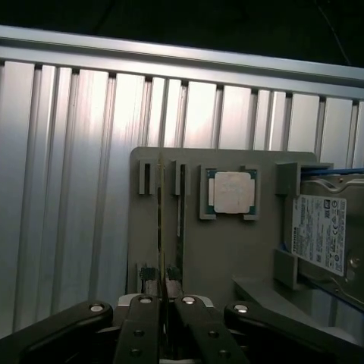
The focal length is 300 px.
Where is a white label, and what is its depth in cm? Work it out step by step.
Location: (321, 232)
Edge pixels: (317, 265), (320, 195)
Span in pixels = √((320 − 317)² + (265 − 195)²) = 70 px
Actual span ≈ 6.1 cm
Distance from the camera = focal length × actual span / span in pixels = 300 × 6.1 / 70 = 26.1 cm
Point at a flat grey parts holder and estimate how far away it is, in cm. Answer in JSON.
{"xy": [202, 258], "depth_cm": 31.9}
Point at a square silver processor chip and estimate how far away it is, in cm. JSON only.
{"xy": [234, 192], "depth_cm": 30.8}
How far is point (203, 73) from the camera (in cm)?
32.8
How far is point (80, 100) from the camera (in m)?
0.323
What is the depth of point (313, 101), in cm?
33.4
